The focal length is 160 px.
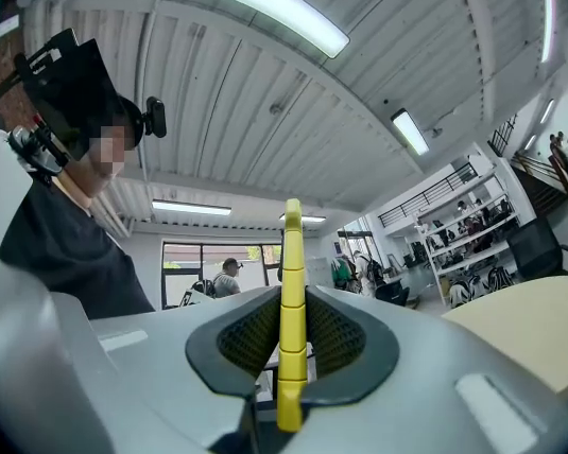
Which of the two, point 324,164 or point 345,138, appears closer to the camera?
point 345,138

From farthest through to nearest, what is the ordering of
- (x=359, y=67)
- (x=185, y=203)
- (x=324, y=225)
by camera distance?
(x=324, y=225) → (x=185, y=203) → (x=359, y=67)

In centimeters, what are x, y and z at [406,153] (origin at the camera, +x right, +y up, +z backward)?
(198.0, 116.3, -201.1)

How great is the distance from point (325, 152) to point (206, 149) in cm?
161.9

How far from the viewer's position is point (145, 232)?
10.315 feet

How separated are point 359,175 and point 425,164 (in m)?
1.812

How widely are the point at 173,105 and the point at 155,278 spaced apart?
3.480 metres

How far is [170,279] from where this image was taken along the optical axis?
10.855 feet

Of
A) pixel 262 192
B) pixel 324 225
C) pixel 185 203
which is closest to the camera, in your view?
pixel 185 203

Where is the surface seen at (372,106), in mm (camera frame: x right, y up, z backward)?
(1054, 1436, -1442)

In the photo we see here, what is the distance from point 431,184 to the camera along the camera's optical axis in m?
6.062

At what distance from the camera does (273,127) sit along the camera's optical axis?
1.622 meters

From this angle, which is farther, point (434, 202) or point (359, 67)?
point (434, 202)

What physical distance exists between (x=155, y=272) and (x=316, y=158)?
4042mm

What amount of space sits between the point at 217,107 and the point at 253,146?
66.2 centimetres

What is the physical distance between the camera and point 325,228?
5.420m

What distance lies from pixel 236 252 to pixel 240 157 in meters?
3.002

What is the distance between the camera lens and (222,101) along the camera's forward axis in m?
1.226

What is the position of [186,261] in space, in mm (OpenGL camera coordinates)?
(-2387, -878, -3634)

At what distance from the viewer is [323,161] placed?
2.323 metres

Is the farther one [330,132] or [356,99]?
[330,132]

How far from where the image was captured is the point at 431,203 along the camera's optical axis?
616.4 centimetres

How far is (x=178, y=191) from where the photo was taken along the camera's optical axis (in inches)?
93.42
